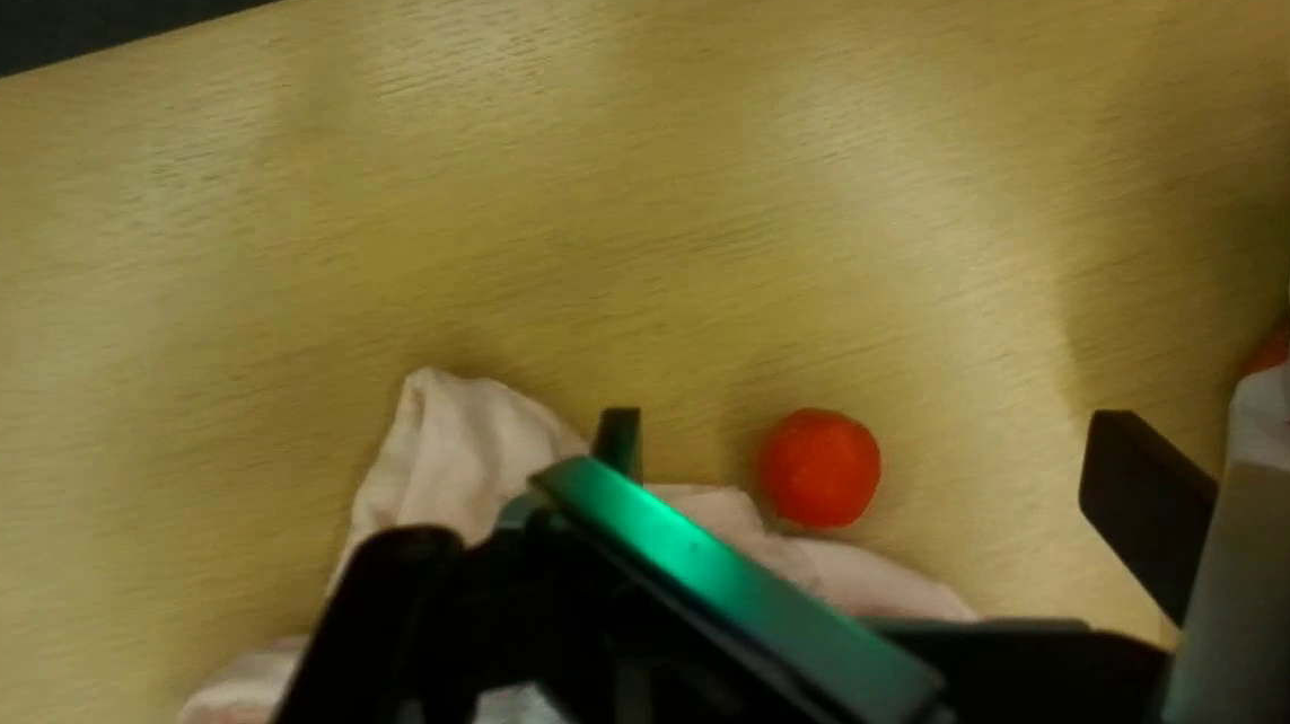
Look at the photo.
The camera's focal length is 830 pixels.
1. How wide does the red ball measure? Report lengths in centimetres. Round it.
5 cm
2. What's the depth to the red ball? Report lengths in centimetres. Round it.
31 cm
